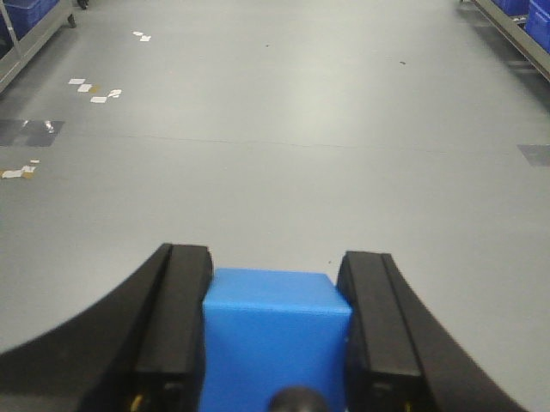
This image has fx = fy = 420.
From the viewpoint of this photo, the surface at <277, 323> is 4.3 inches away.
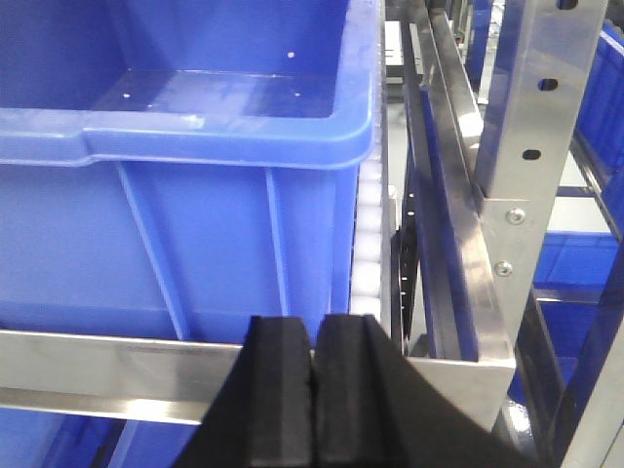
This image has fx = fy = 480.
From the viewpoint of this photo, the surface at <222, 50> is 25.2 inches away.
